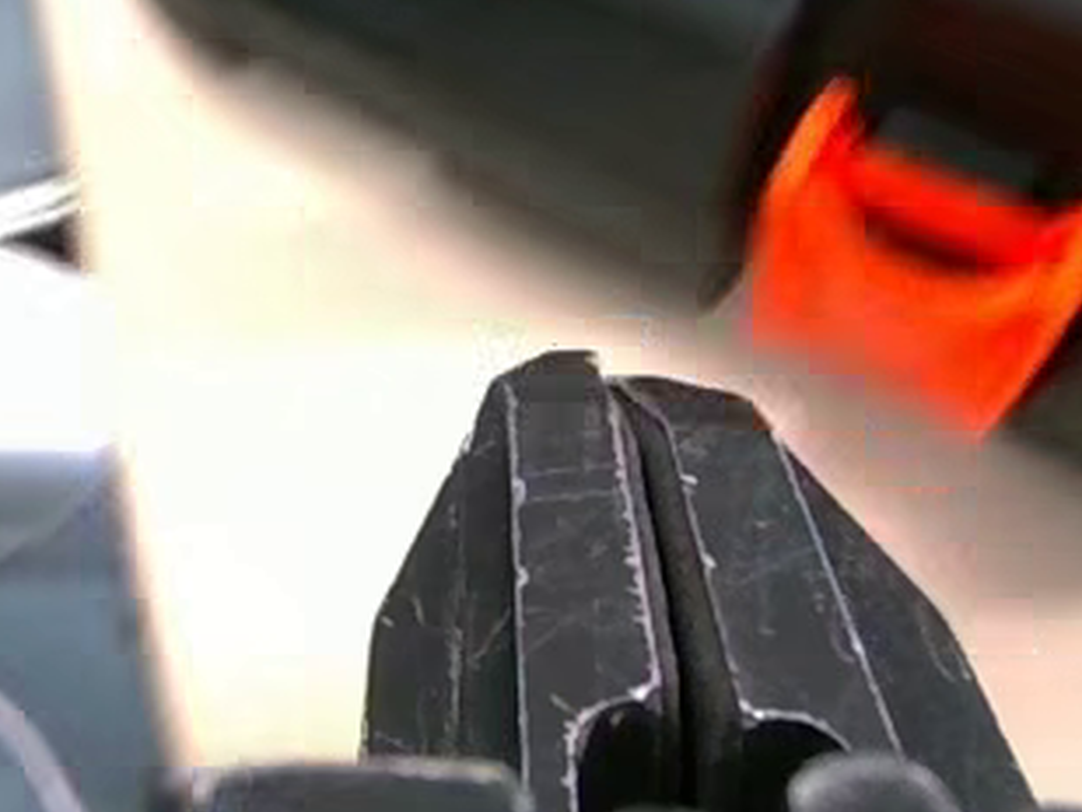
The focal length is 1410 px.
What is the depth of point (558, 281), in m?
0.189
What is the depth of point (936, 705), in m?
0.065
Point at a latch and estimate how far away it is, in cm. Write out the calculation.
Pixel: (940, 253)
Endpoints: (758, 202), (1077, 319)
Span in pixels = sqrt((1077 - 758)**2 + (319 - 202)**2) = 340 px
True span ~ 3.1 cm
Depth = focal length * true span / span in pixels = 1410 * 3.1 / 340 = 12.9 cm
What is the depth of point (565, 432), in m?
0.079
